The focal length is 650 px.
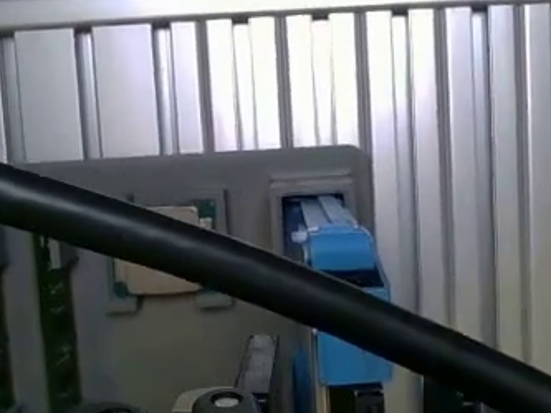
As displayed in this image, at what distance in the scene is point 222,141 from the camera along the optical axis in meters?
0.330

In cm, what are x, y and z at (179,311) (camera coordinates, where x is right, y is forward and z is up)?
(-4.8, 33.5, -5.3)

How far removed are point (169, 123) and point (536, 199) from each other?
0.631 feet

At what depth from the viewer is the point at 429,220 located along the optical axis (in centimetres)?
33.2

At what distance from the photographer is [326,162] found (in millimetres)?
323

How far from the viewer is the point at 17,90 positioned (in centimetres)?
33.5

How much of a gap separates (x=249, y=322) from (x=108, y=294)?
2.82 inches

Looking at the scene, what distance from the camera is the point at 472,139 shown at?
0.328m

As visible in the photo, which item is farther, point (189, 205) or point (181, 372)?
point (181, 372)

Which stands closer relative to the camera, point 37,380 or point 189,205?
point 189,205

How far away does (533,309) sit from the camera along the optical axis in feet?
1.103

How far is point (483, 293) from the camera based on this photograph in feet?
1.103

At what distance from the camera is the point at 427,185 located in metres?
0.331

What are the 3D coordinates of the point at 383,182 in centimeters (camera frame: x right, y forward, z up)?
(5.5, 33.2, 1.2)

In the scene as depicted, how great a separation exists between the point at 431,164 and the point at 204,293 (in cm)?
13.1

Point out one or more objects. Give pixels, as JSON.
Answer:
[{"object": "thick black cable", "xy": [106, 228]}]

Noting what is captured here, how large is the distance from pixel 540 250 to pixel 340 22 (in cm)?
15.6
